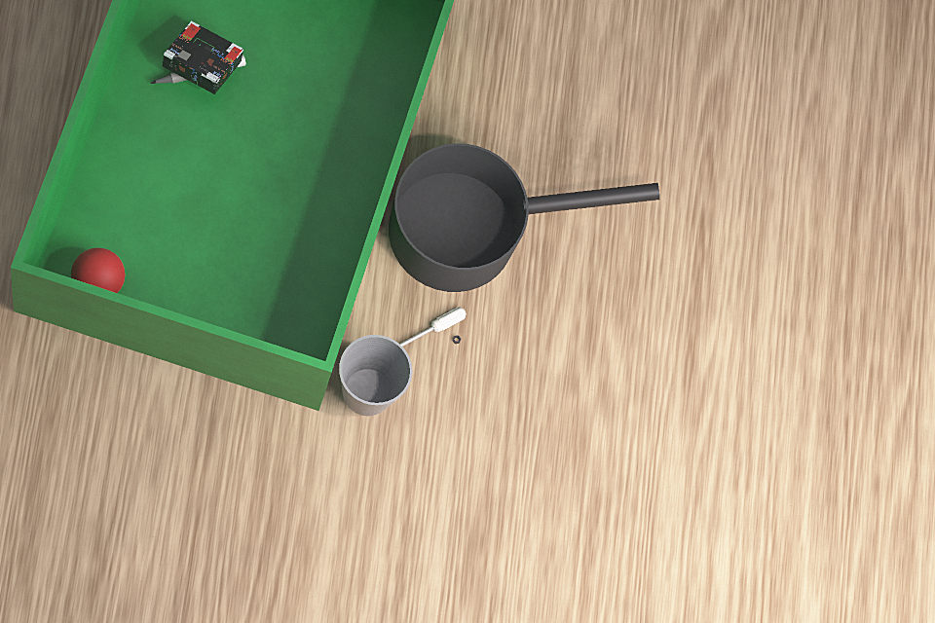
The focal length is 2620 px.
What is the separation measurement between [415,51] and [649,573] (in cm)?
75.4

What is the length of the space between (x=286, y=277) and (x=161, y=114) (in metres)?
0.272

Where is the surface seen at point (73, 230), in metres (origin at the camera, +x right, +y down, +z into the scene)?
(-0.497, -0.103, 3.304)

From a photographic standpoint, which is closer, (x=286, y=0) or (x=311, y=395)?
(x=311, y=395)

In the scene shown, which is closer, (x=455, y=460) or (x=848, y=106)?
(x=455, y=460)

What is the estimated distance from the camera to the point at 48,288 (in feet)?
10.291

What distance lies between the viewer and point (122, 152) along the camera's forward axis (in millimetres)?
3345

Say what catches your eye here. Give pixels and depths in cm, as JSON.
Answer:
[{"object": "cup", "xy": [374, 374], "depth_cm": 330.0}, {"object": "pot", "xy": [474, 214], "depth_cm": 338.6}]

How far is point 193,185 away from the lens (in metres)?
3.345

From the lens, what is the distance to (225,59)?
3.351m

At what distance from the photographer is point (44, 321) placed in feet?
10.710

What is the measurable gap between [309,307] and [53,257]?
32.7cm

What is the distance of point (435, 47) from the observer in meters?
3.270

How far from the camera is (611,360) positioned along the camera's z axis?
3.355m

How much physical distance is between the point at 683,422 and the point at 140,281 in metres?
0.712

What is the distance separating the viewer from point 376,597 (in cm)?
321.6

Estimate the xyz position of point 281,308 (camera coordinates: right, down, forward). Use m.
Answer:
(-0.235, -0.004, 3.311)
